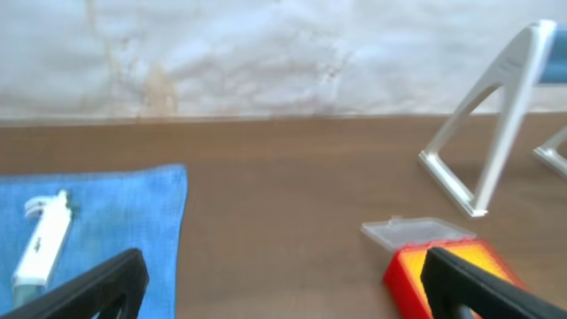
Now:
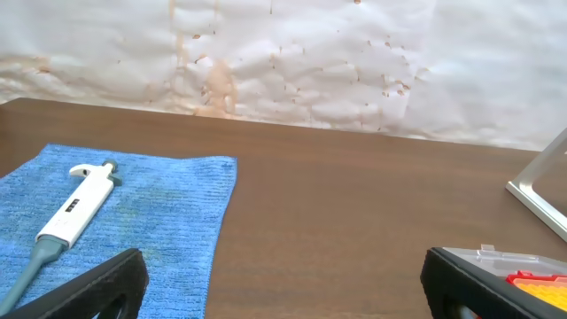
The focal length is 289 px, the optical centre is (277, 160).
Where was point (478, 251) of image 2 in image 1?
[390, 221]
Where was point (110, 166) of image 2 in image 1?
[64, 193]
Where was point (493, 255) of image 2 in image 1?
[400, 223]
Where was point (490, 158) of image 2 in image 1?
[410, 127]
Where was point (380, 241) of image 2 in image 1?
[314, 226]
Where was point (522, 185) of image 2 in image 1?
[430, 154]
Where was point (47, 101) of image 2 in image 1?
out of view
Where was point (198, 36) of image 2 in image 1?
[126, 41]
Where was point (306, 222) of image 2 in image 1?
[252, 220]
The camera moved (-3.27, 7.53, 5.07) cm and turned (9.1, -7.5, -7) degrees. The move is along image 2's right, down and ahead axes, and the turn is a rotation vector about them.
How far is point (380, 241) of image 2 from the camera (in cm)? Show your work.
Same point in image 1: (314, 226)
Lens distortion: small
With the camera's turn undone = (314, 226) rotated by (-9.1, 7.5, 7) degrees = (344, 286)
Parallax in y = 286 - 241 = 45 px
Pixels from centre = 286 - 160 = 126 px
Depth = (focal length * move down - pixels from centre * move ahead) / parallax = (289 * 7.53 - 126 * 5.07) / 45 = (2176.17 - 638.82) / 45 = 1537.35 / 45 = 34.2 cm
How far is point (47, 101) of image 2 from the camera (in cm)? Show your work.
Same point in image 1: out of view, so can't triangulate
Estimated depth ≈ 59.7 cm
